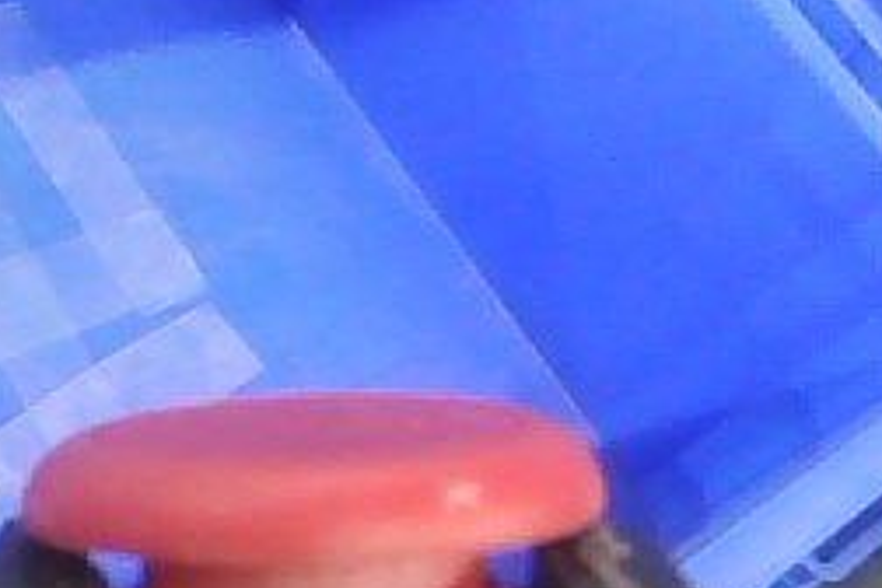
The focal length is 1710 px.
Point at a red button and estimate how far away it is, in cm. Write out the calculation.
Position in the image: (295, 519)
Edge pixels: (26, 521), (596, 521)
Size in the image = 596 − 26 = 570 px
True size ≈ 3.1 cm
Distance from the camera = focal length × true size ÷ size in the image = 1710 × 3.1 ÷ 570 = 9.3 cm
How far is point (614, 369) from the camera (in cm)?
63.5
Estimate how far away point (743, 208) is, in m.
0.59
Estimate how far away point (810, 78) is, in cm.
56.2
